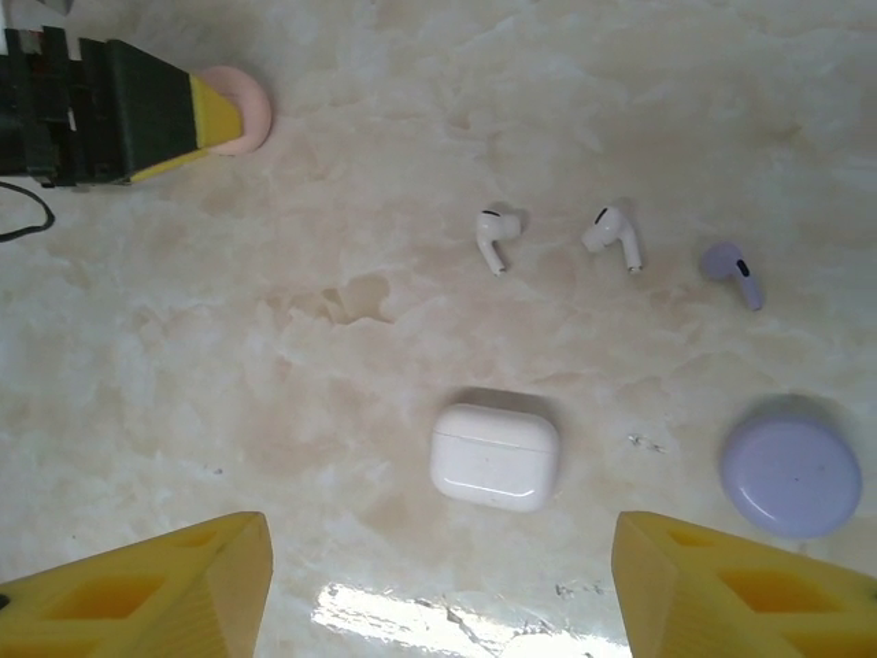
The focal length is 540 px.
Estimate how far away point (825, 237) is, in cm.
23.1
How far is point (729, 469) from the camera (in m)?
0.22
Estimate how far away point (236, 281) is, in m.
0.32
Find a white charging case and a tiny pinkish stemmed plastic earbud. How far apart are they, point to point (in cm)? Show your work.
White charging case: at (495, 455), depth: about 24.3 cm
Tiny pinkish stemmed plastic earbud: at (722, 261), depth: about 23.4 cm
Gap in the image plane: about 13.1 cm
Depth gap = 24.3 - 23.4 = 0.9 cm
Total distance = sqrt(gap in the image plane^2 + depth gap^2) = sqrt(13.1^2 + 0.9^2) = 13.1 cm
